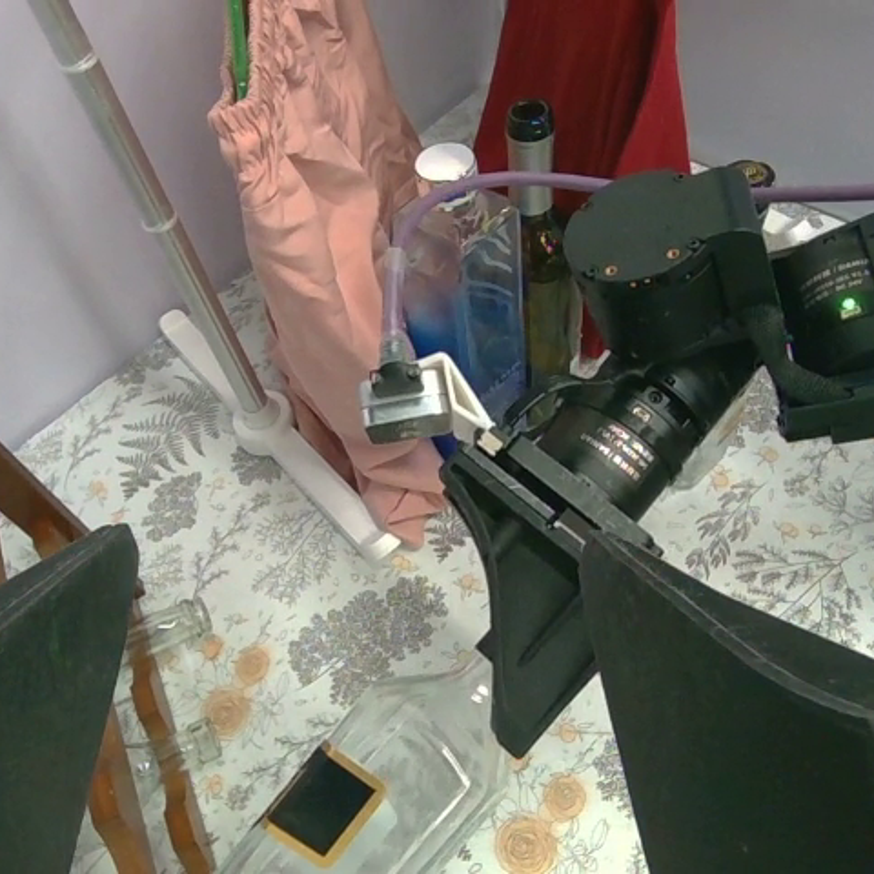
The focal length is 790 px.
To line up with the gripper, the metal pole at (82,68) must be moved to the right in this image.
To place the metal pole at (82,68) at the pink garment at (319,137), the robot would have to move it horizontally to the right in the image.
